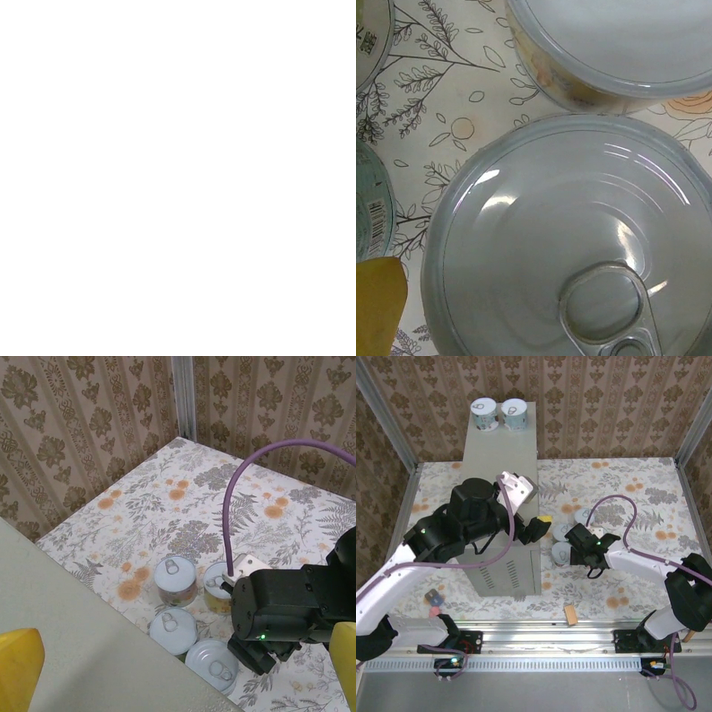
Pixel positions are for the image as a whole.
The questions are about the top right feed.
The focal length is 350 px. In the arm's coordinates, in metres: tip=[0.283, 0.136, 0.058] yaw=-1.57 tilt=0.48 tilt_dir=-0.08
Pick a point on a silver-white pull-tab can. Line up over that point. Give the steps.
Silver-white pull-tab can: pixel (575, 212)
Where the gripper would land: (563, 273)
Gap right in the image ≈ 0.002 m
Gap up in the image ≈ 0.019 m
Image right, in the arm's axes = (cos(yaw), sin(yaw)) = (cos(-1.57), sin(-1.57)) = (0.001, -1.000)
Image up, in the arm's axes = (-sin(yaw), cos(yaw)) = (1.000, 0.001)
Move = gap right * image right + gap up * image up = 0.002 * (0.001, -1.000) + 0.019 * (1.000, 0.001) = (0.019, -0.002) m
New position = tip + move = (0.283, 0.136) + (0.019, -0.002) = (0.302, 0.134) m
Distance to move = sqrt(0.019^2 + (-0.002)^2) = 0.019 m
Lined up already (within 0.02 m)? 0.019 < 0.02, so yes
